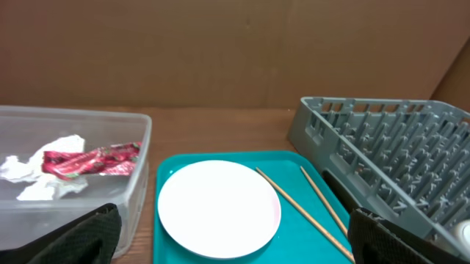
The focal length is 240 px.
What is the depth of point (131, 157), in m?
0.387
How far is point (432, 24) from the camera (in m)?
0.697
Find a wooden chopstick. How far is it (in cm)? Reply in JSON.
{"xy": [325, 233], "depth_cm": 36.4}
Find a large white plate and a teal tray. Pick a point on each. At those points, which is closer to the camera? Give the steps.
Large white plate: pixel (219, 204), depth ≈ 38.2 cm
Teal tray: pixel (299, 245), depth ≈ 34.5 cm
Depths: 34.5 < 38.2
Closer: teal tray
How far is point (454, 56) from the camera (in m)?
0.788
